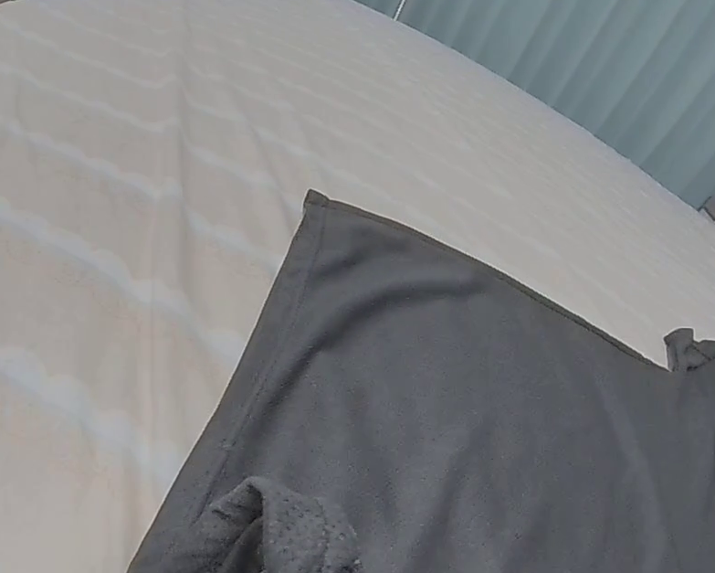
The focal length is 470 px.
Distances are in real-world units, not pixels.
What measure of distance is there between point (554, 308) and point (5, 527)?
0.41 metres

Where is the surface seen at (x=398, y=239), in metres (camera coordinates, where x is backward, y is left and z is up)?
(-0.360, -0.031, 0.035)

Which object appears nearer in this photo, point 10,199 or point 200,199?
point 10,199

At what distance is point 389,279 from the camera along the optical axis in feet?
1.05

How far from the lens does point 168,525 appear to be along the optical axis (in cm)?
15.6

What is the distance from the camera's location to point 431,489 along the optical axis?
0.716ft

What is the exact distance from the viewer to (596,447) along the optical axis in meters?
0.30

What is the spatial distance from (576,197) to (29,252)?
0.71 m

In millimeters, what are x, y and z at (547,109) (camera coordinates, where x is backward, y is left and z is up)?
(-1233, -516, 479)

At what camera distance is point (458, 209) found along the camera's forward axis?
1.534 feet

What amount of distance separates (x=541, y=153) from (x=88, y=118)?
28.14 inches

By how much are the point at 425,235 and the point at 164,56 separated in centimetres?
33.7

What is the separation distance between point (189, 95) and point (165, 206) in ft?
0.60

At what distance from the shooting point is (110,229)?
0.25 m

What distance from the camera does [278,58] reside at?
585 mm

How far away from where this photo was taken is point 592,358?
1.227ft

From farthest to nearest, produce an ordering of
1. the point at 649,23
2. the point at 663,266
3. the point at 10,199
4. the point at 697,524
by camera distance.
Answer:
the point at 649,23 → the point at 663,266 → the point at 697,524 → the point at 10,199

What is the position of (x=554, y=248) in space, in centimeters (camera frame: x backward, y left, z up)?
(-51.1, -21.6, 4.4)

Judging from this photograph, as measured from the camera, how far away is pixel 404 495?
20.9 centimetres

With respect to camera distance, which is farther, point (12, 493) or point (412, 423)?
point (412, 423)

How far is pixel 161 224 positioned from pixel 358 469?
0.18 metres

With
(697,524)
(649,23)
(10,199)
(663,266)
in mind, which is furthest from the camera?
(649,23)
